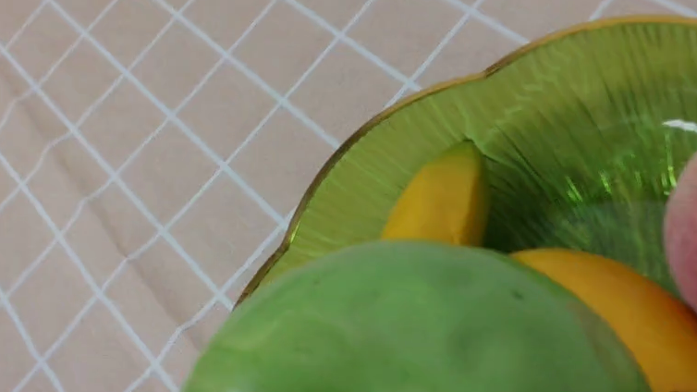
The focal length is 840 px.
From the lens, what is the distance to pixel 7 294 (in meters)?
0.402

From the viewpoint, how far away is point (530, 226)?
287 millimetres

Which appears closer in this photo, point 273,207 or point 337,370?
point 337,370

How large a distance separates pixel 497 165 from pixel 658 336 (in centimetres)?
10.2

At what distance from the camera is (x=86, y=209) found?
15.87 inches

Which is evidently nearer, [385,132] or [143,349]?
[385,132]

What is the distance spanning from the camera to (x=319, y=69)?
37.4cm

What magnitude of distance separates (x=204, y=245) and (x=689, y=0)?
213 millimetres

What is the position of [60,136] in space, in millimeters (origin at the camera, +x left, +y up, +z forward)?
(146, 30, 436)

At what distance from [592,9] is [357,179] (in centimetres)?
11.3

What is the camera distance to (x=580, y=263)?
223 mm

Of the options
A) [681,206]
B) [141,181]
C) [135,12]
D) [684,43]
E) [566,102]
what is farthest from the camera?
[135,12]

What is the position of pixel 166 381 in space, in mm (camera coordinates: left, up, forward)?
(73, -75, 337)

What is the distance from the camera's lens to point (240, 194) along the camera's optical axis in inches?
14.29

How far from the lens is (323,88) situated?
368mm

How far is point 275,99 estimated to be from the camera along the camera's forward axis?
0.378m

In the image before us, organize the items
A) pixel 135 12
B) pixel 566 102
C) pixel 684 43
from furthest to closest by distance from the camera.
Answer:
pixel 135 12, pixel 566 102, pixel 684 43

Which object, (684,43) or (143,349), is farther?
(143,349)

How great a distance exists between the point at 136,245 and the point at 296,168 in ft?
0.273

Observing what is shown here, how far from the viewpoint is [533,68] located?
0.283 m

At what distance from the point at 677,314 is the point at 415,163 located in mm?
114

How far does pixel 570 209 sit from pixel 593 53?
5.2 centimetres

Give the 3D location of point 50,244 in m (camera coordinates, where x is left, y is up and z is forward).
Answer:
(0.141, -0.023, 0.404)
